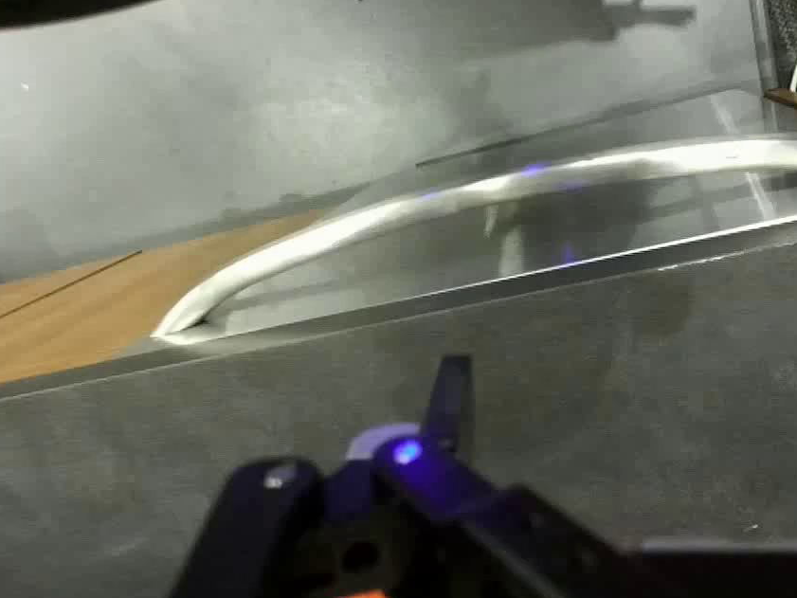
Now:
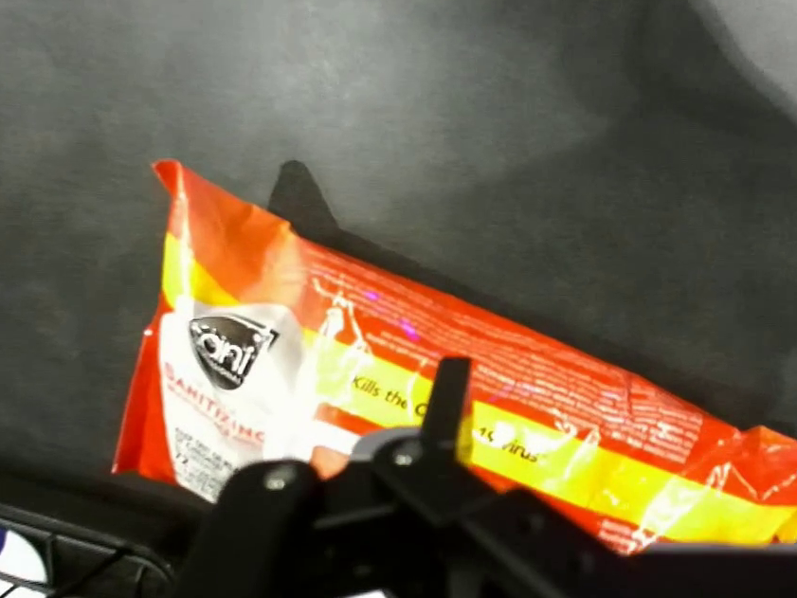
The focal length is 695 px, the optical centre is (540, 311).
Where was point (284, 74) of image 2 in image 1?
hidden
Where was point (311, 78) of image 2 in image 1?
hidden
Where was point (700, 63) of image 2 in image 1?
[611, 420]
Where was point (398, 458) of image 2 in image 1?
on the gripper
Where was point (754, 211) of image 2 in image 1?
[669, 487]
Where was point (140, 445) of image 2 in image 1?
out of view
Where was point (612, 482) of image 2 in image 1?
out of view
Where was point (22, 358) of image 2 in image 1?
out of view
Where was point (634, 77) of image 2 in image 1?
[575, 434]
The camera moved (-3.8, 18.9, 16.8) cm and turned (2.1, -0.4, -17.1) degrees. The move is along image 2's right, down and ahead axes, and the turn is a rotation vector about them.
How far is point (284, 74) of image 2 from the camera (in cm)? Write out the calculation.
Same point in image 1: hidden, so can't triangulate
Estimated depth: about 29.6 cm
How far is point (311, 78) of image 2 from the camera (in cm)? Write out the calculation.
Same point in image 1: hidden, so can't triangulate
Estimated depth: about 29.4 cm
